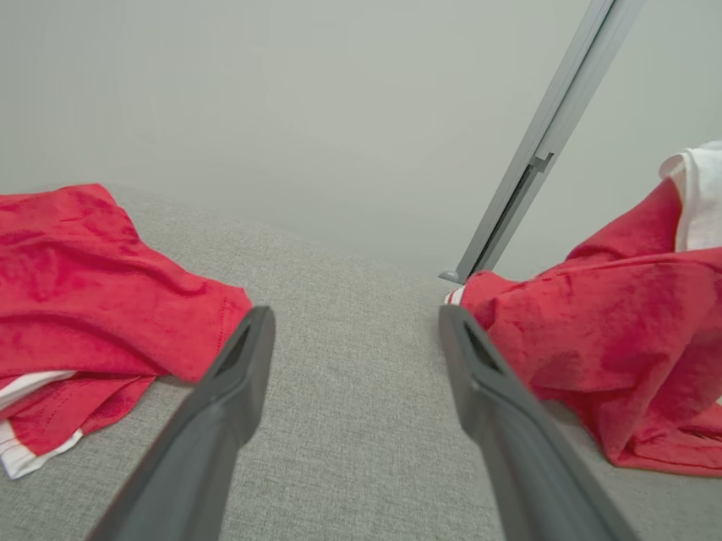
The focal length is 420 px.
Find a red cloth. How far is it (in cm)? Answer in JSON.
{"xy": [626, 331], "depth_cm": 25.0}
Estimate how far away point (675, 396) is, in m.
0.277
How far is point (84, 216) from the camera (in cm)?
22.0
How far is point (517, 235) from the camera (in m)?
0.770
